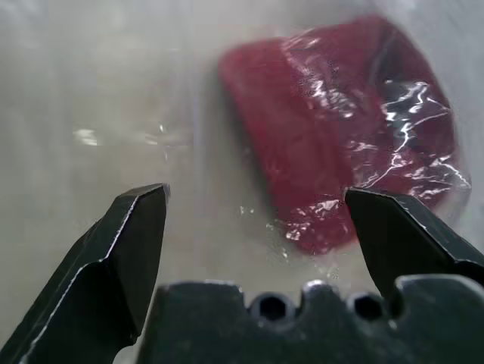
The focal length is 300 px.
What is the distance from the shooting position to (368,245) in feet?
0.29

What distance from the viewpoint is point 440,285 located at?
0.05 meters

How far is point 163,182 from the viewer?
0.414 feet

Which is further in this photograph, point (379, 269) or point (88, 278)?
point (379, 269)

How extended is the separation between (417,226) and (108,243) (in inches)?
2.64

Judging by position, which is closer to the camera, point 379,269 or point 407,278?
point 407,278

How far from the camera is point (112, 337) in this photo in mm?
62

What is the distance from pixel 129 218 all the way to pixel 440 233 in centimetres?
6.9

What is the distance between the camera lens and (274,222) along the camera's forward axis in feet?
0.47

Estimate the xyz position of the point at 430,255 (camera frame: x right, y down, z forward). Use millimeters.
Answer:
(41, 16, 62)

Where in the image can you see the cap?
(341, 129)

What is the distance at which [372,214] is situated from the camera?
8.4 centimetres

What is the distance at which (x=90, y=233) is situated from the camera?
6.5 centimetres

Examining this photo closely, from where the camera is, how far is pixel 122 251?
6.3 cm

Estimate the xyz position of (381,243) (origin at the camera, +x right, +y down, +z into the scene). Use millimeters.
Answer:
(39, 17, 80)

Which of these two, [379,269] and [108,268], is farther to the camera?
[379,269]

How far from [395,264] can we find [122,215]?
0.07 m

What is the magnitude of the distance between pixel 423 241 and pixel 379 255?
0.02m
